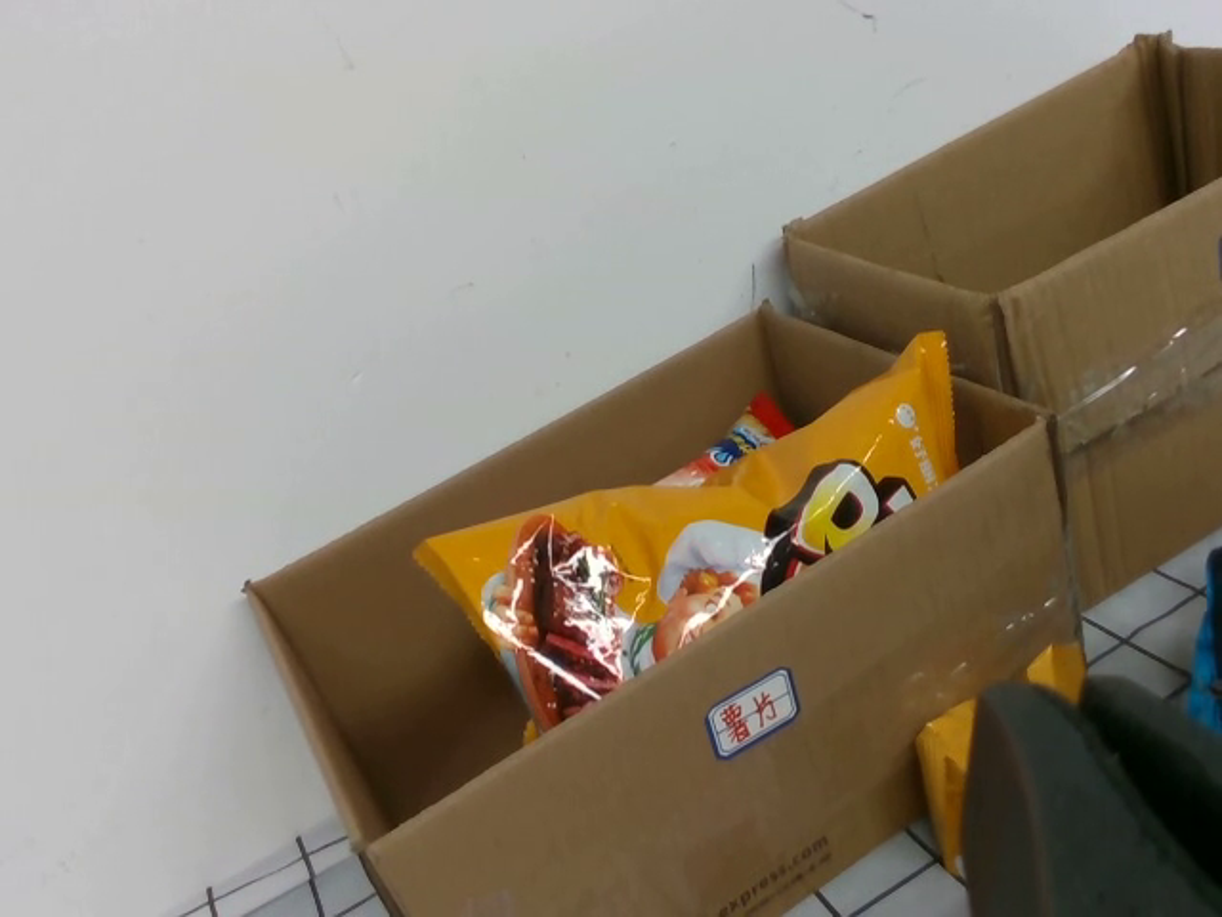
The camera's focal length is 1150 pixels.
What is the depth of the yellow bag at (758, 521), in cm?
48.7
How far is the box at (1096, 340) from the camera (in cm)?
63.2
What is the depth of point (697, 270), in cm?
62.2
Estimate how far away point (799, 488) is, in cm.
46.4
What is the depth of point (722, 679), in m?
0.420
